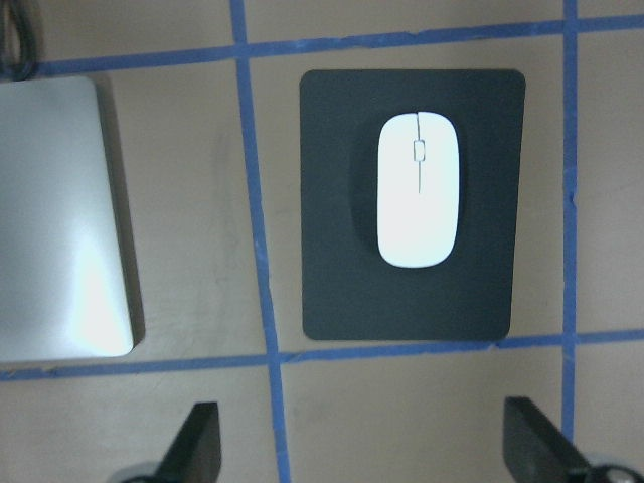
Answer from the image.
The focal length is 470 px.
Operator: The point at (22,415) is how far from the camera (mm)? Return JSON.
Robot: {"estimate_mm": 389}
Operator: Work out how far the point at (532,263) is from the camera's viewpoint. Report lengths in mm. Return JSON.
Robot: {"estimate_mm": 364}
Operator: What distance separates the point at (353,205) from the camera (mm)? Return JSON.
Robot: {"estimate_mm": 357}
